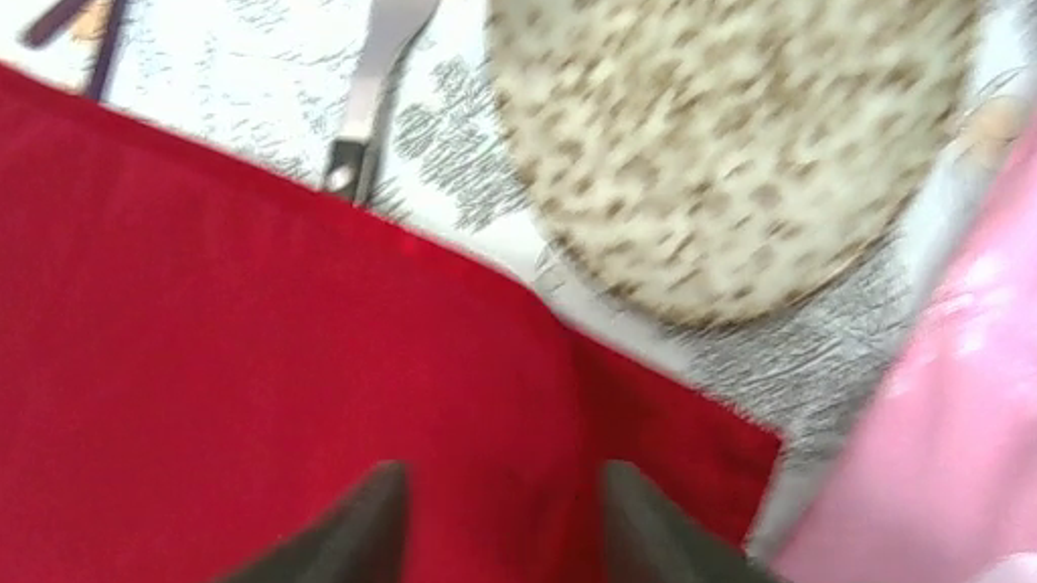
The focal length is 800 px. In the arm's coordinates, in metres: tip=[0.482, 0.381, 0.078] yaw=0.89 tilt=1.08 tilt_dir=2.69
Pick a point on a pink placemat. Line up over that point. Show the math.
Pink placemat: at (1015, 391)
Spot straight below the gripper: (591, 487)
Error right in the image ~ 0.091 m
Error up in the image ~ 0.017 m
Image right, in the arm's axes = (cos(yaw), sin(yaw)) = (cos(0.89), sin(0.89)) = (0.629, 0.777)
Image up, in the arm's axes = (-sin(yaw), cos(yaw)) = (-0.777, 0.629)
Move = error right * image right + error up * image up = 0.091 * (0.629, 0.777) + 0.017 * (-0.777, 0.629) = (0.044, 0.081) m
Goal = tip + move = (0.482, 0.381) + (0.044, 0.081) = (0.526, 0.462) m
Length of the move = sqrt(0.044**2 + 0.081**2) = 0.092 m
Lined up already (within 0.02 m)? 0.092 >= 0.02, so no
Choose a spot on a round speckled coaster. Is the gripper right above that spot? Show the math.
Round speckled coaster: at (734, 88)
Spot straight below the gripper: (591, 487)
Error right in the image ~ 0.040 m
Error up in the image ~ 0.094 m
Image right, in the arm's axes = (cos(yaw), sin(yaw)) = (cos(0.89), sin(0.89)) = (0.629, 0.777)
Image up, in the arm's axes = (-sin(yaw), cos(yaw)) = (-0.777, 0.629)
Move = error right * image right + error up * image up = 0.040 * (0.629, 0.777) + 0.094 * (-0.777, 0.629) = (-0.048, 0.090) m
Goal = tip + move = (0.482, 0.381) + (-0.048, 0.090) = (0.434, 0.471) m
Length of the move = sqrt((-0.048)**2 + 0.090**2) = 0.102 m
Lined up (within 0.02 m)? 0.102 >= 0.02, so no
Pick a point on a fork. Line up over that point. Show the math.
Fork: at (377, 57)
Spot straight below the gripper: (591, 487)
Error right in the image ~ -0.060 m
Error up in the image ~ 0.124 m
Image right, in the arm's axes = (cos(yaw), sin(yaw)) = (cos(0.89), sin(0.89)) = (0.629, 0.777)
Image up, in the arm's axes = (-sin(yaw), cos(yaw)) = (-0.777, 0.629)
Move = error right * image right + error up * image up = -0.060 * (0.629, 0.777) + 0.124 * (-0.777, 0.629) = (-0.134, 0.031) m
Goal = tip + move = (0.482, 0.381) + (-0.134, 0.031) = (0.348, 0.412) m
Length of the move = sqrt((-0.134)**2 + 0.031**2) = 0.138 m
Lined up already (within 0.02 m)? 0.138 >= 0.02, so no
